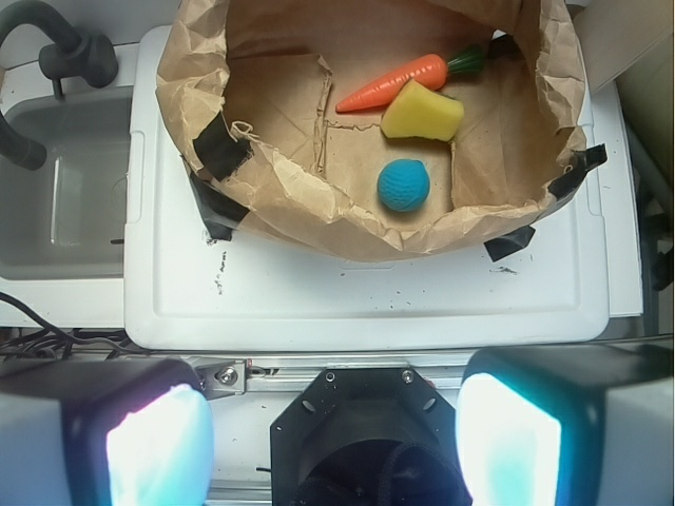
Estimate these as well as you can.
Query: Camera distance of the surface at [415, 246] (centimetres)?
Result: Maybe 16.4 centimetres.
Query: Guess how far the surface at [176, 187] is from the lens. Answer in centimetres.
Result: Roughly 30.4 centimetres from the viewpoint.
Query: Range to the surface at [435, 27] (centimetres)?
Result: I'd estimate 29.1 centimetres.
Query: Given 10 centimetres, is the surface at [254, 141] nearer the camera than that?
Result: Nope
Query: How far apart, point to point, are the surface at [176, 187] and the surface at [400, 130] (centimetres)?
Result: Close to 19.8 centimetres.
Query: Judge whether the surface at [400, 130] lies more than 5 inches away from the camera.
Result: Yep
